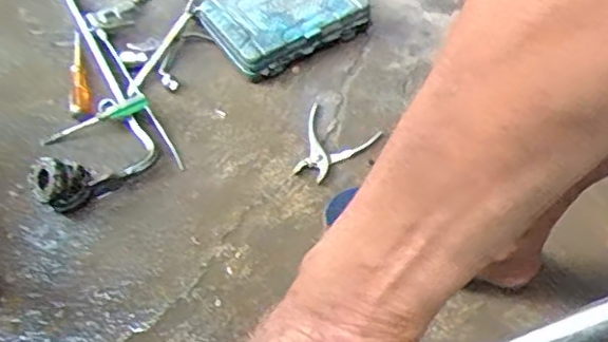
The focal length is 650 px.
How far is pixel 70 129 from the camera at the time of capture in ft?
3.174

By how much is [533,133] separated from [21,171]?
85.0cm

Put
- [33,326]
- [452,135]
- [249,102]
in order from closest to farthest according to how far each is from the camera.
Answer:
[452,135]
[33,326]
[249,102]

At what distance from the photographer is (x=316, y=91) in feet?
3.288

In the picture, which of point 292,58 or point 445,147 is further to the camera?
point 292,58

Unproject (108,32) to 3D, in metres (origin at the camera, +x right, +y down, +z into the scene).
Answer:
(-0.321, -0.228, 1.069)

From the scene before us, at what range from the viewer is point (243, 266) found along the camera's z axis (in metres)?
0.846

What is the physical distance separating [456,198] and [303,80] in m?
0.761

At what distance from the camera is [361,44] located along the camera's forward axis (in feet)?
3.467

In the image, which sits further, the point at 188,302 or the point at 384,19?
the point at 384,19

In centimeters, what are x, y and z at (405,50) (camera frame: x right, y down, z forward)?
(16.6, -19.6, 105.9)

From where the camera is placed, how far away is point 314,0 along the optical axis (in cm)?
103.7

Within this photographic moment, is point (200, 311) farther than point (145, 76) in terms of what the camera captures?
No

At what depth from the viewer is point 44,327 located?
800 mm

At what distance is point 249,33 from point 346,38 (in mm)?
159

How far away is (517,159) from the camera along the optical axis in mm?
258

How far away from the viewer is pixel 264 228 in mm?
875

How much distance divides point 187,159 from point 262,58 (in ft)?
0.634

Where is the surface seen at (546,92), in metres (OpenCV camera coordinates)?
(0.090, -0.029, 0.243)

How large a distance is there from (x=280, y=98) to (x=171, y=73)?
172 millimetres

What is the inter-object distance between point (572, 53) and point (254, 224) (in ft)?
2.213

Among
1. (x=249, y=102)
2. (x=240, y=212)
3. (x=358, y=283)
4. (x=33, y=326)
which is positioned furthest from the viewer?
(x=249, y=102)

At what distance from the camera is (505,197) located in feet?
0.878
